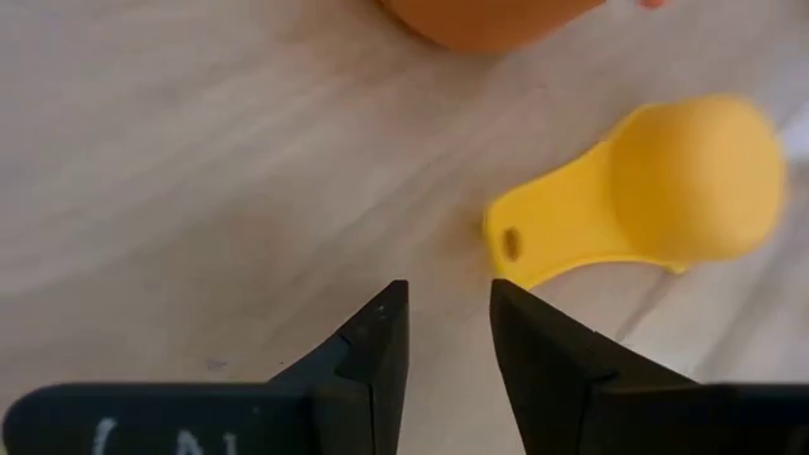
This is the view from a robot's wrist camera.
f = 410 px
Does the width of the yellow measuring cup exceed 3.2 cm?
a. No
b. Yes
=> b
